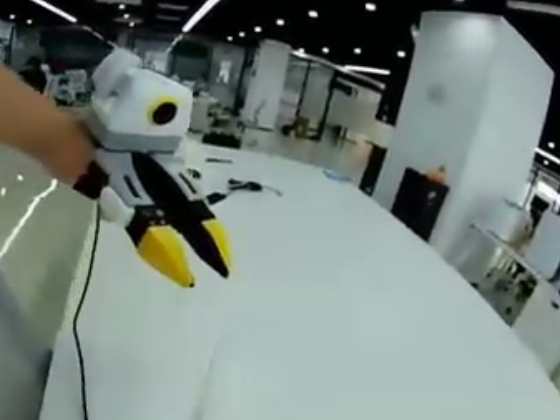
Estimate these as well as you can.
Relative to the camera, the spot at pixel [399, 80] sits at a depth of 346.8 cm.
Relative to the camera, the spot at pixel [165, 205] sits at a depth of 27.7 cm.
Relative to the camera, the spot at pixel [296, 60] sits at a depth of 603.0 cm.
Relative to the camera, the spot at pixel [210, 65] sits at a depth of 614.8 cm.
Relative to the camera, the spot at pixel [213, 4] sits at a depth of 486.1 cm.
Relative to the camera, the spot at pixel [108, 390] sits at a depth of 33.8 cm.
